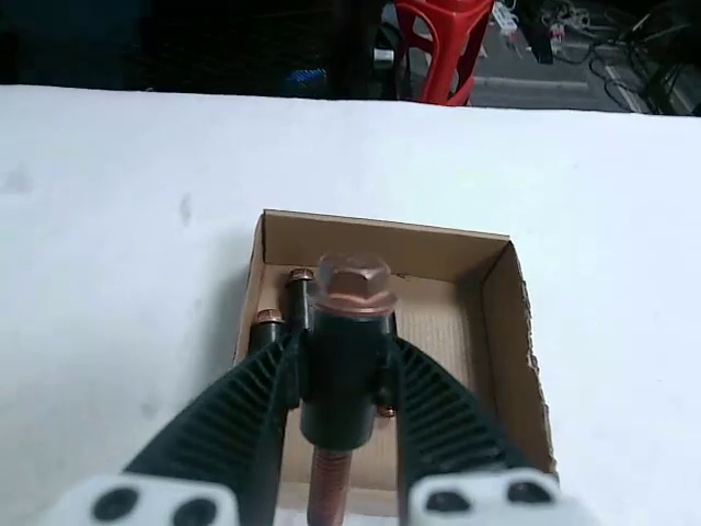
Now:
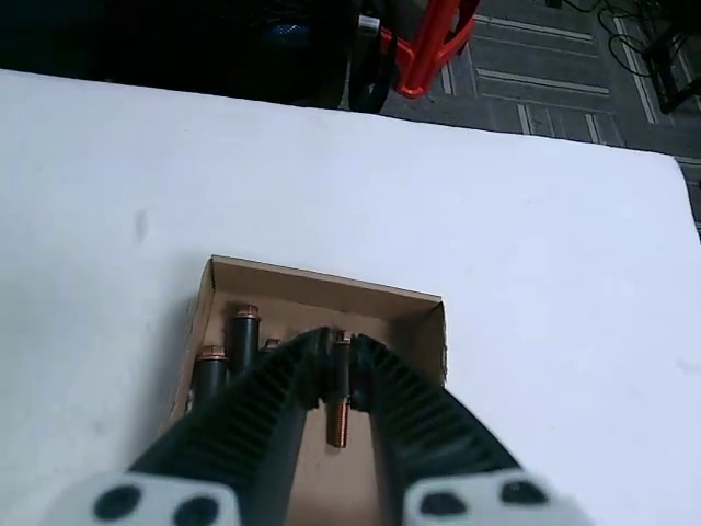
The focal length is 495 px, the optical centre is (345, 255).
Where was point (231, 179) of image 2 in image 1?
[271, 163]
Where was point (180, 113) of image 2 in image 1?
[215, 110]
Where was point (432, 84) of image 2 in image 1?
hidden
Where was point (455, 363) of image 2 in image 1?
[533, 321]
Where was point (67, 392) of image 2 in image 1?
[115, 374]
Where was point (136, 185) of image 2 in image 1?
[177, 173]
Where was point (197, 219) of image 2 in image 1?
[241, 200]
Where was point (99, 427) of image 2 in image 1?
[151, 409]
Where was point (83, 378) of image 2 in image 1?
[132, 359]
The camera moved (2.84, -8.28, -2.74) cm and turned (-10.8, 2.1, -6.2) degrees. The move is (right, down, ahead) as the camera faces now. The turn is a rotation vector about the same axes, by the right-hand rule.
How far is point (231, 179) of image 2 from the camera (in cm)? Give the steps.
In image 1: (271, 163)
Lens distortion: small
With the camera's turn undone = (271, 163) rotated by (10.8, -2.1, 6.2) degrees = (264, 52)
Disparity in y = 52 - 179 = -127 px
Pixels from centre = 52 - 255 = -203 px
Depth = (focal length * move down - pixels from centre * move ahead) / disparity = (495 * (-8.28) - (-203) * (-2.74)) / (-127) = (-4098.6 - 556.22) / (-127) = -4654.82 / (-127) = 36.7 cm
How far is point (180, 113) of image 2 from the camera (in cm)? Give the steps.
In image 1: (215, 110)
Lens distortion: small
With the camera's turn undone = (215, 110) rotated by (10.8, -2.1, 6.2) degrees = (207, -17)
Disparity in y = -17 - 113 = -130 px
Pixels from centre = -17 - 255 = -272 px
Depth = (focal length * move down - pixels from centre * move ahead) / disparity = (495 * (-8.28) - (-272) * (-2.74)) / (-130) = (-4098.6 - 745.28) / (-130) = -4843.88 / (-130) = 37.3 cm
